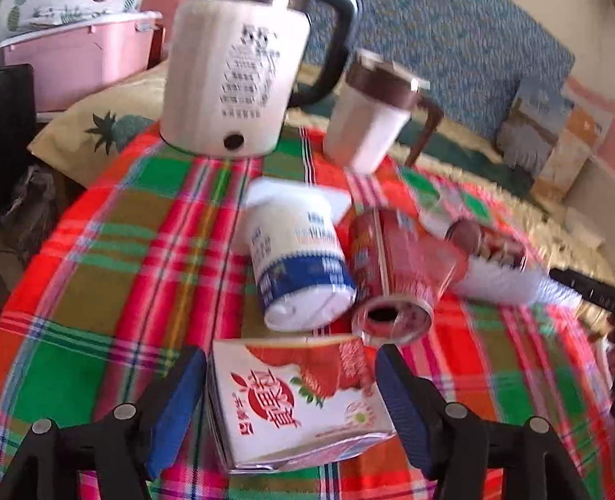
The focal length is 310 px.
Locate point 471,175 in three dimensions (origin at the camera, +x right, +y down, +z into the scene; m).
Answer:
(0.526, -0.245, 0.874)

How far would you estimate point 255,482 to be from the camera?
105mm

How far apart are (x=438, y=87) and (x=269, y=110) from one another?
1373 millimetres

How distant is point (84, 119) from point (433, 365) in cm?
68.7

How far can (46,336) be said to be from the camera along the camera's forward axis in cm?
11.3

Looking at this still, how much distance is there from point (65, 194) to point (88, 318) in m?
0.586

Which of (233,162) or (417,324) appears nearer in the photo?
(417,324)

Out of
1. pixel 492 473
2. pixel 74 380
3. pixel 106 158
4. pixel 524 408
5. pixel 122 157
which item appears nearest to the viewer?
pixel 74 380

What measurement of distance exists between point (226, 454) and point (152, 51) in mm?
1339

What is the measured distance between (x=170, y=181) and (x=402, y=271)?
195 millimetres

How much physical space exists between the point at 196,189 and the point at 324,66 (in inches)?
9.04

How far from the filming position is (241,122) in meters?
0.278

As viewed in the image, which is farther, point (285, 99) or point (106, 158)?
point (106, 158)

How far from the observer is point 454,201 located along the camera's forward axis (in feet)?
1.314

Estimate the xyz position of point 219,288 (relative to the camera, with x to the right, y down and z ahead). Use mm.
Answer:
(-52, 22, 176)

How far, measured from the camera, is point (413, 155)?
0.360 metres

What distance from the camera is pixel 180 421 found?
3.02 inches

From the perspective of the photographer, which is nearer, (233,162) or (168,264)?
(168,264)

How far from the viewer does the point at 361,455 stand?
0.128 metres

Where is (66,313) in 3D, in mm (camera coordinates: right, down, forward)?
(-130, 32, 127)

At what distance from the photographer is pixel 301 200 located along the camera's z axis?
0.169 meters

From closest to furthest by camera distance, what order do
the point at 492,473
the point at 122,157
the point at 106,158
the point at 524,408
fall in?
the point at 492,473 < the point at 524,408 < the point at 122,157 < the point at 106,158

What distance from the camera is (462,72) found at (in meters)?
1.202
